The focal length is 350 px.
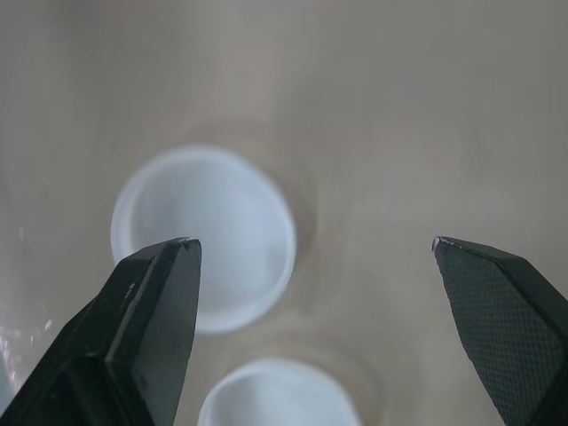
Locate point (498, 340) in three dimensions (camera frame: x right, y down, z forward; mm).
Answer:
(45, 26, 73)

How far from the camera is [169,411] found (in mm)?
68

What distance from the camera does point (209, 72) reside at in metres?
0.130

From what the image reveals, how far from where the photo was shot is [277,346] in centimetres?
13.4

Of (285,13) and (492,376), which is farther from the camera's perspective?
(285,13)

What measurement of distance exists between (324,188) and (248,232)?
0.106ft

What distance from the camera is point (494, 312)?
7.4 cm

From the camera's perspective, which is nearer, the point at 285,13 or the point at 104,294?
the point at 104,294

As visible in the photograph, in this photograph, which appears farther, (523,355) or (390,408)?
(390,408)

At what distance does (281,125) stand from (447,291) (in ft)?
0.259

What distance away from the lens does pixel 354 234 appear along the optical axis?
0.130m

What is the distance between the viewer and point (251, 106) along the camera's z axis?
0.130m

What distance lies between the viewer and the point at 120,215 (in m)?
0.133

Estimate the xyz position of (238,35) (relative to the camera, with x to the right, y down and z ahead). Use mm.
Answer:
(-17, -66, 128)

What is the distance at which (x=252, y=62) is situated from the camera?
0.424 ft

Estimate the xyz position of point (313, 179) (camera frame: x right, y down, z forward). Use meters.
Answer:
(0.011, -0.013, 0.130)

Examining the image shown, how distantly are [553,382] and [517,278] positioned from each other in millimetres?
19

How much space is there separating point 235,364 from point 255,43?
0.121m

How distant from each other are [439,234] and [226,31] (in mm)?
107

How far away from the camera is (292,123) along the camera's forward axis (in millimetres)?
130

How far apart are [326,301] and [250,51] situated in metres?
0.097
